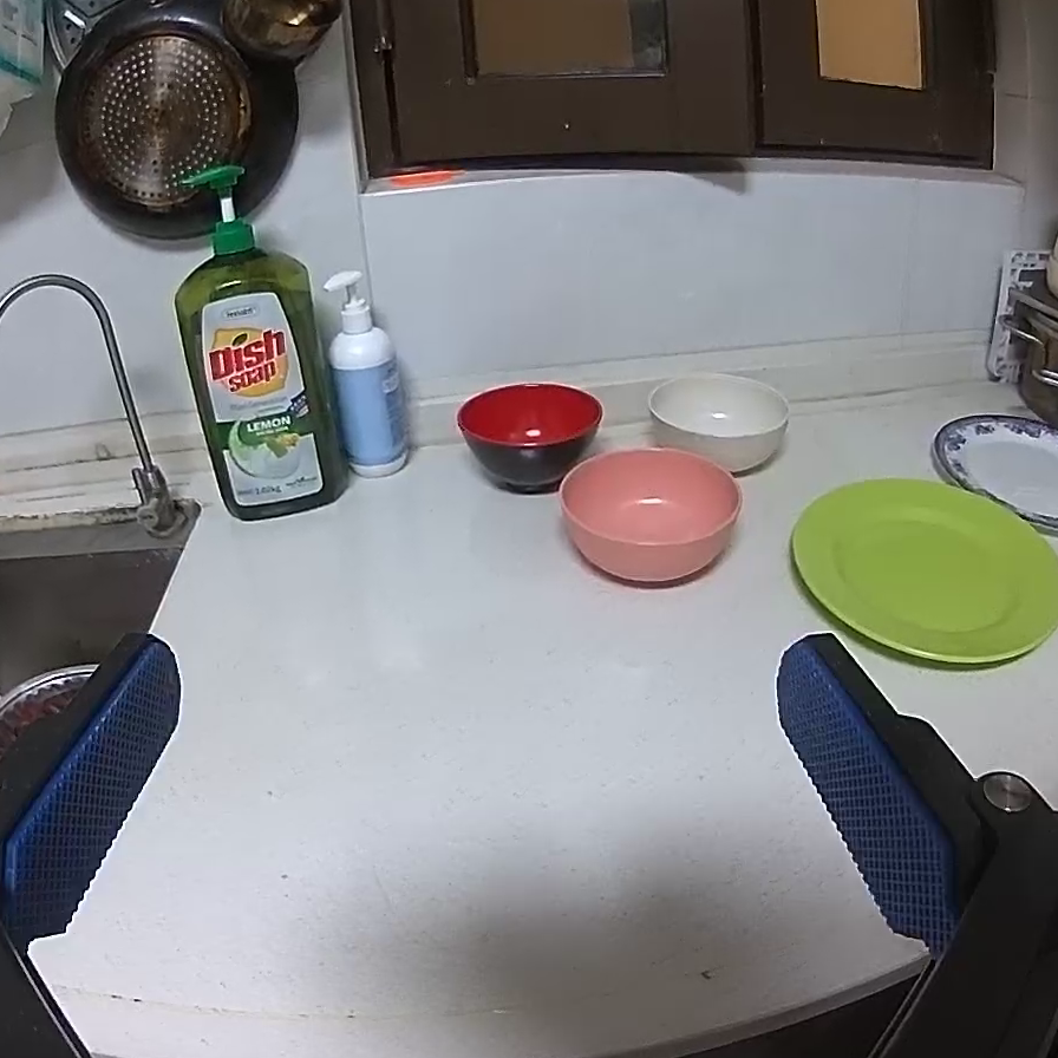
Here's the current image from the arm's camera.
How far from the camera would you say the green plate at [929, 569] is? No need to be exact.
46 cm
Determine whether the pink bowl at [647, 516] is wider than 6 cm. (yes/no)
yes
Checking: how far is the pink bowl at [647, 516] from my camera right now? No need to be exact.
54 cm
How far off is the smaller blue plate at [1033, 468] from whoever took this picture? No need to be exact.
56 cm
